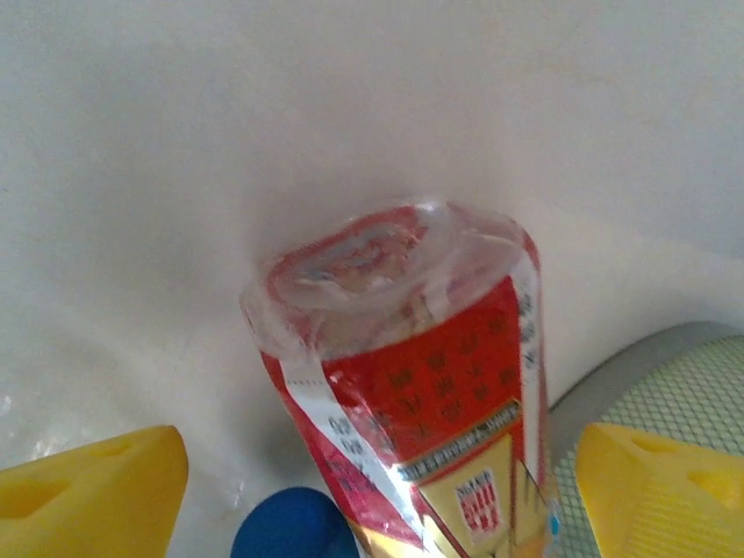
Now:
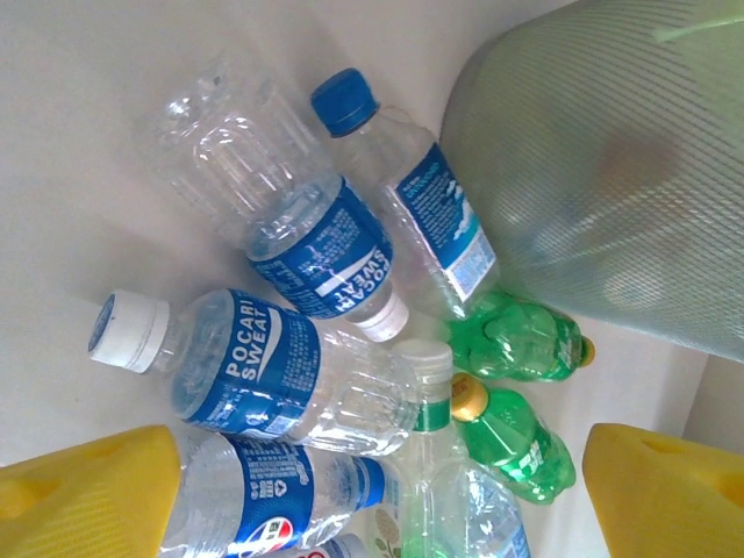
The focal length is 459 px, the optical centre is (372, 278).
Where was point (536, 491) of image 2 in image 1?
out of view
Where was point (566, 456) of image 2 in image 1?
out of view
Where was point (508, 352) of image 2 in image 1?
out of view
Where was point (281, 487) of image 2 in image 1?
out of view
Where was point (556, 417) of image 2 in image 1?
out of view
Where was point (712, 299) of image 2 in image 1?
out of view
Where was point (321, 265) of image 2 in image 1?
out of view
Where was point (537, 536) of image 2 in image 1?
out of view
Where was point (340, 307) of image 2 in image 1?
out of view
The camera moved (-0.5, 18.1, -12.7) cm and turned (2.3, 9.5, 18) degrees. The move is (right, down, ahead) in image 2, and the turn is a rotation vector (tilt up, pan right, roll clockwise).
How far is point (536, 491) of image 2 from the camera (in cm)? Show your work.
Match in image 1: out of view, so can't triangulate
Depth ~ 35.7 cm
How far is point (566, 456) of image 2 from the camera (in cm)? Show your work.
Match in image 1: out of view, so can't triangulate
Depth ~ 37.3 cm
